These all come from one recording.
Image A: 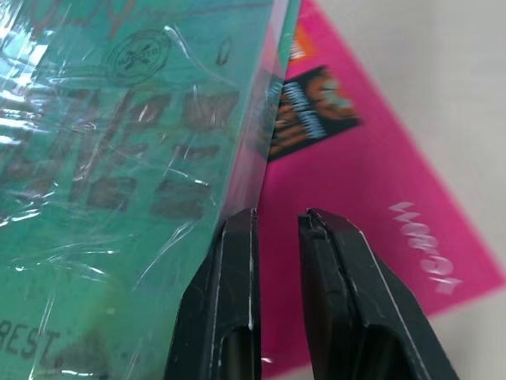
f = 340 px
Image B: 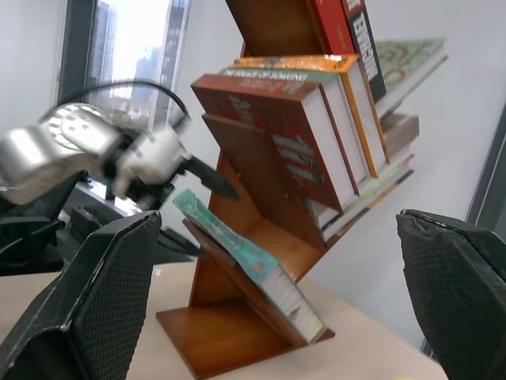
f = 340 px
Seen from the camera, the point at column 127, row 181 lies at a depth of 356 millimetres.
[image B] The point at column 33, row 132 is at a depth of 341 millimetres.
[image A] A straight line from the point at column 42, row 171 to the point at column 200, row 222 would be 66 millimetres long.
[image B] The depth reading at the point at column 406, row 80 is 491 millimetres.
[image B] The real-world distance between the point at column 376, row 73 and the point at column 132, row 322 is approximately 462 millimetres.
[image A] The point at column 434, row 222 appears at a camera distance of 109 millimetres.
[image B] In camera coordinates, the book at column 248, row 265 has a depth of 378 millimetres.
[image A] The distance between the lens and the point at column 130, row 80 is 125 millimetres.
